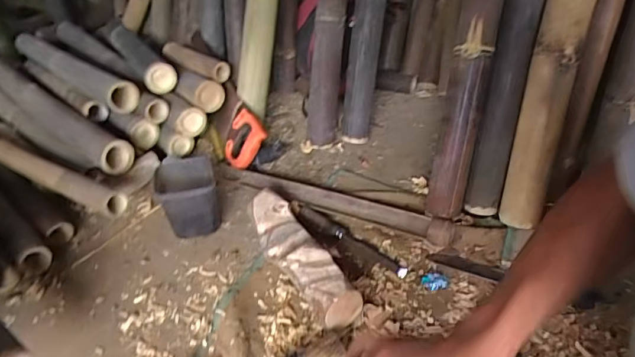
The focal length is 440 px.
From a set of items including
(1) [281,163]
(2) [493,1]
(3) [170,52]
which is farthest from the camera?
(3) [170,52]

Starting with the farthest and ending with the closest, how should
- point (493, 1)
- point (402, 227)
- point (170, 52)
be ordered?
point (170, 52)
point (402, 227)
point (493, 1)

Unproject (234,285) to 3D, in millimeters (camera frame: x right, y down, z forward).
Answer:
(-142, 184, 751)

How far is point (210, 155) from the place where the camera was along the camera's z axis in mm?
1113

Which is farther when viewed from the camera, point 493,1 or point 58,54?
point 58,54

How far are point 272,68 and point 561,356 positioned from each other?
94.3cm

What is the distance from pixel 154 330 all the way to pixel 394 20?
3.038ft

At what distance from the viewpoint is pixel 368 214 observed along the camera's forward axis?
850mm

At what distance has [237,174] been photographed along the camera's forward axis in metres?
0.982

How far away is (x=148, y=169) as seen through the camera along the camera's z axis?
1.009m

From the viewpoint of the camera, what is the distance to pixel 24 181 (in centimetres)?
97.1

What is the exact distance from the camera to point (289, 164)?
102.7 centimetres

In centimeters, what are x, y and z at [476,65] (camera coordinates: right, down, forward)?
(26.9, -19.2, 74.3)

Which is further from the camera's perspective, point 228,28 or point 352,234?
point 228,28

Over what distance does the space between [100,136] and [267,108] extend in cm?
44.6

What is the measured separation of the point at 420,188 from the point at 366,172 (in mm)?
131

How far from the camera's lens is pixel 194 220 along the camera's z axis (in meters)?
0.820

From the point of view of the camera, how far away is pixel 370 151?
3.370ft

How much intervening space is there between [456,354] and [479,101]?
1.698 ft

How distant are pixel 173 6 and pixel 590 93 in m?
1.145

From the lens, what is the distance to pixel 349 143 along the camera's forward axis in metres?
1.039

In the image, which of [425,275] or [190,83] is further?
[190,83]

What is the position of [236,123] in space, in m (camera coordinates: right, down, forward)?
(-0.188, -0.127, 1.021)
